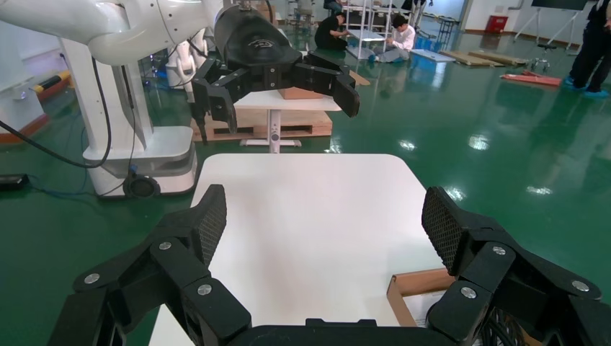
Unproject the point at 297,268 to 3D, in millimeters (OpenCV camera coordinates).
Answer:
(-18, 172, 588)

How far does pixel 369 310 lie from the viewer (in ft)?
1.69

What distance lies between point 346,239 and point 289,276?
0.14 metres

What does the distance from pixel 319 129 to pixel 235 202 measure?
2.07 m

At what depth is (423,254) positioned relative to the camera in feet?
2.04

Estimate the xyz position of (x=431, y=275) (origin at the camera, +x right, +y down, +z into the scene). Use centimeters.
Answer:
(19.9, 15.9, 50.1)

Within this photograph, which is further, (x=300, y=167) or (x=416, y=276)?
(x=300, y=167)

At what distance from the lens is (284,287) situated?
1.817 feet

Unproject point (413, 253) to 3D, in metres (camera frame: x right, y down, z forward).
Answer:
(0.211, 0.152, 0.621)

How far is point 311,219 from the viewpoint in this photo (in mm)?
703

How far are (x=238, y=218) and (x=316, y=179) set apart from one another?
23.9 centimetres

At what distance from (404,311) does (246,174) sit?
0.53 m

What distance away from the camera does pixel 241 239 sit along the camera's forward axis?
2.128 ft

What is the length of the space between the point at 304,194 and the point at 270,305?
1.020ft

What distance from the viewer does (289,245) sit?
0.64 m

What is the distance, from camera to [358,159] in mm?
921

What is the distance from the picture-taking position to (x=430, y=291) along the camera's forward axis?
1.715ft

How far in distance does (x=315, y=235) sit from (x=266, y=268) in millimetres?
129

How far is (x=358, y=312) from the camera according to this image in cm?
51.0
